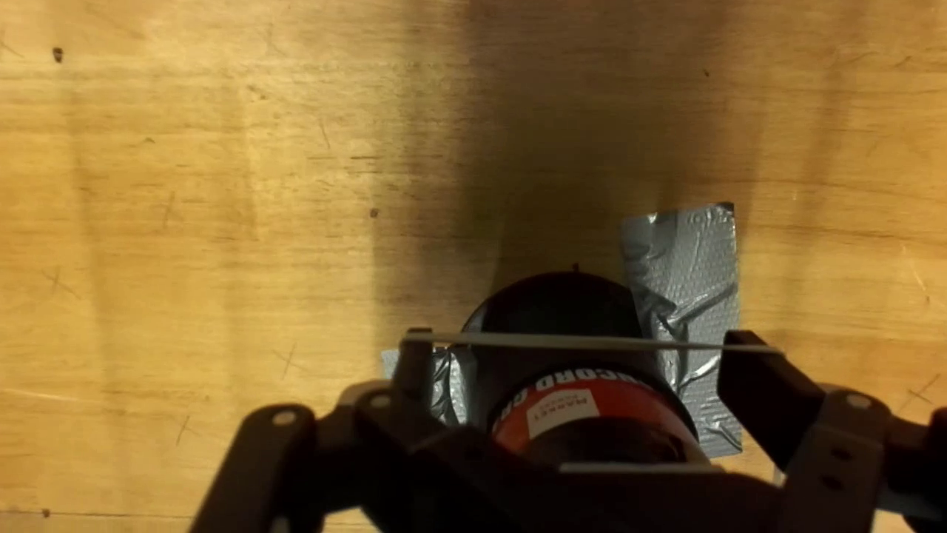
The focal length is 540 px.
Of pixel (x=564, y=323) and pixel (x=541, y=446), pixel (x=541, y=446) is higher.
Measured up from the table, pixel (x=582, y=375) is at 72 mm.
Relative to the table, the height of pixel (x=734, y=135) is 0 mm.
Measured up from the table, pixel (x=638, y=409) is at 90 mm.
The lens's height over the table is 236 mm.
